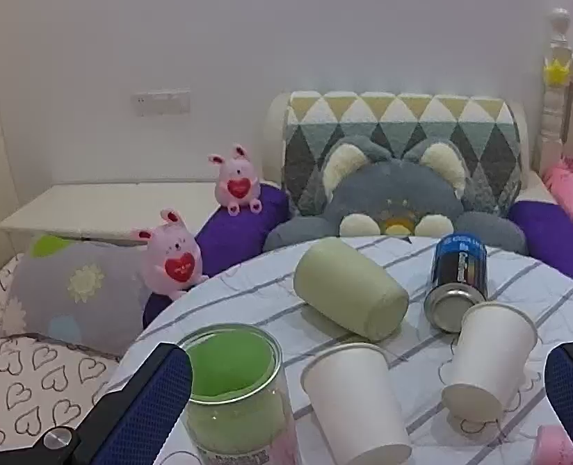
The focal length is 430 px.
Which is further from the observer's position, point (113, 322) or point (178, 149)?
point (178, 149)

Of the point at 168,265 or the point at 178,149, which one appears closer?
the point at 168,265

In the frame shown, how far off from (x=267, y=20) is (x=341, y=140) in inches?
18.38

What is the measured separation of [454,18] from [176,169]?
42.14 inches

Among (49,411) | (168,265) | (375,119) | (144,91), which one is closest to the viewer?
(168,265)

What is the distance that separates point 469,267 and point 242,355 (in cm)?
27.0

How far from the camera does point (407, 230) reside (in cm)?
98.3

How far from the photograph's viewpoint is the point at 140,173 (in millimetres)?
1589

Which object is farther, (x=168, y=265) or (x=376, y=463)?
(x=168, y=265)

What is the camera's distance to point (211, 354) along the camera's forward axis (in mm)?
246

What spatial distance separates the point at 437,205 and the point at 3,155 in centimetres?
189.4

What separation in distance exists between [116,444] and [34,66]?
188.8 centimetres

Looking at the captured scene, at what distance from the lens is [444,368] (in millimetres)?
367

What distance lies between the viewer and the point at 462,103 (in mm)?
1120

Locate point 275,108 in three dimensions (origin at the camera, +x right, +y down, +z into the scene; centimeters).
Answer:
(-3.8, -36.0, 122.5)

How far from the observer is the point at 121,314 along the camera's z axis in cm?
102.2

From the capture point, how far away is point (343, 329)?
0.43 m

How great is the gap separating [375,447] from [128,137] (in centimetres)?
151.5

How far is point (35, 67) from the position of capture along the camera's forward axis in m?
1.48

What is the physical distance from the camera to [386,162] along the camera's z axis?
3.364 feet

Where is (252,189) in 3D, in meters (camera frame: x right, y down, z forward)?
(-0.086, -0.105, 1.051)

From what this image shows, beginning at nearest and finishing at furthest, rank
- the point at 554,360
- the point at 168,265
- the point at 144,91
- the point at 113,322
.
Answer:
the point at 554,360 → the point at 168,265 → the point at 113,322 → the point at 144,91

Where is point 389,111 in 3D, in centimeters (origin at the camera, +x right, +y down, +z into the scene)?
(28.1, -33.9, 114.0)
